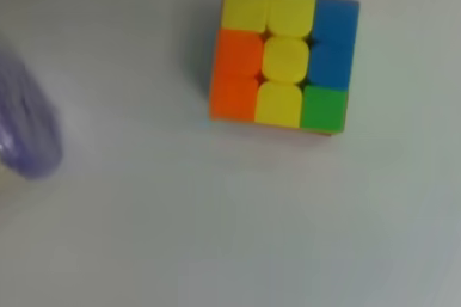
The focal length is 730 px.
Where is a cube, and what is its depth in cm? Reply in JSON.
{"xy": [284, 57], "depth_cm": 30.0}
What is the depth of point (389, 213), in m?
0.36
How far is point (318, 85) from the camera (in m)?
0.30
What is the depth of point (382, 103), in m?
0.36
